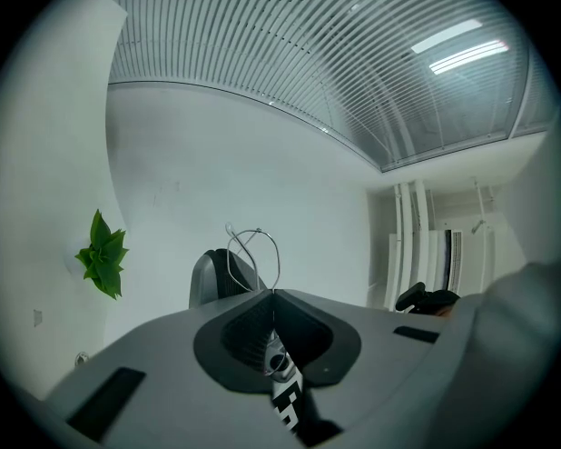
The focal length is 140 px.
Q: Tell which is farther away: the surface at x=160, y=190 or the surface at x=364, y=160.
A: The surface at x=364, y=160.
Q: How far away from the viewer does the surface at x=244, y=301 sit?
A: About 8.4 centimetres.
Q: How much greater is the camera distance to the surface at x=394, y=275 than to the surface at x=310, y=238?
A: About 22.7 centimetres.
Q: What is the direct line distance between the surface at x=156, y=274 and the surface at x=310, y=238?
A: About 80.9 centimetres.
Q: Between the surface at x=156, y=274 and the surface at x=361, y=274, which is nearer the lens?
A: The surface at x=156, y=274.
